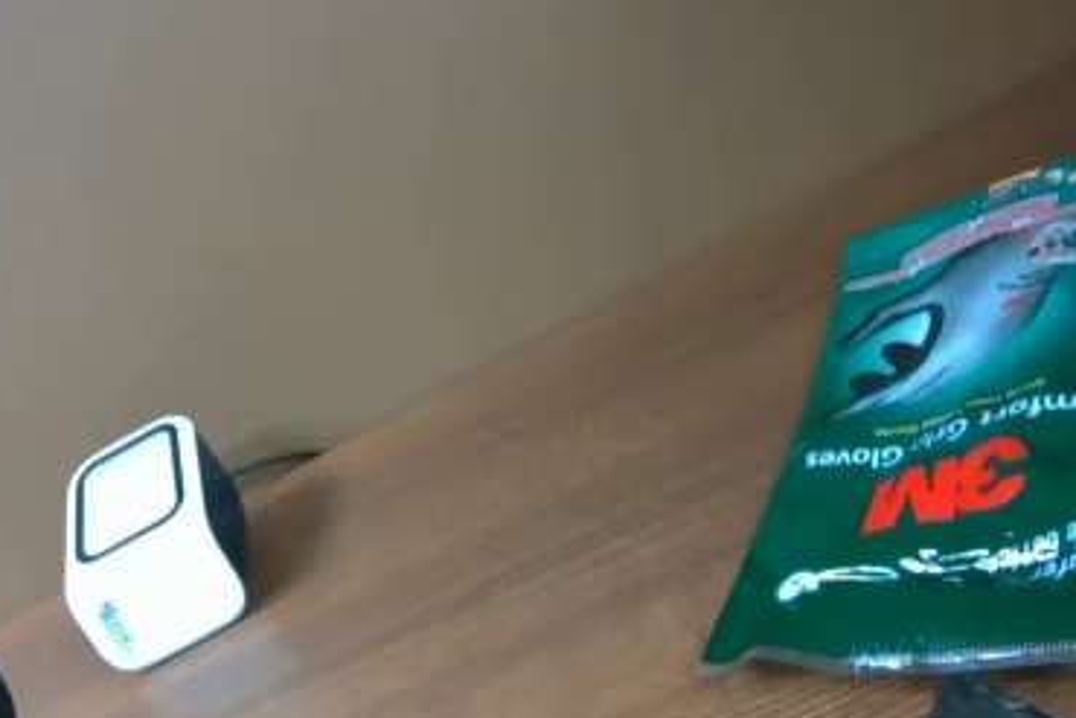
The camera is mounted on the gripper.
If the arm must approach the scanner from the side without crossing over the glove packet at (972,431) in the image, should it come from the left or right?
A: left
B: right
A

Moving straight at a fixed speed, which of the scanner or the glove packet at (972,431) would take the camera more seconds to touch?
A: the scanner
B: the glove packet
A

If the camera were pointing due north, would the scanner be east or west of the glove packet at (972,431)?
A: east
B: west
B

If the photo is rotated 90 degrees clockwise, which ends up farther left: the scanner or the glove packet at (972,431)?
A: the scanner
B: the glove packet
A

